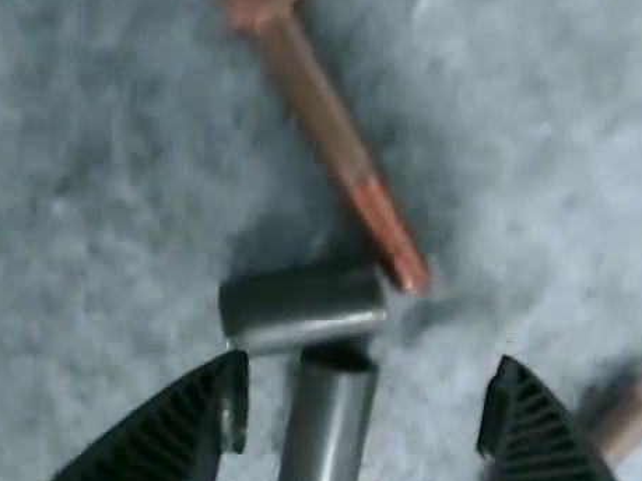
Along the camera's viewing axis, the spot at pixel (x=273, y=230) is 5.6 inches out.
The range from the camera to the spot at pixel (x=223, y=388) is 4.4 inches.
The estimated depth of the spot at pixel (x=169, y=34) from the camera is 5.4 inches.
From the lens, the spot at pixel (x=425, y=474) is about 5.8 inches away.
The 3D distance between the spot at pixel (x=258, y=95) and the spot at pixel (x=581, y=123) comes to 2.8 inches.
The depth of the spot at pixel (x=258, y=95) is 5.4 inches.
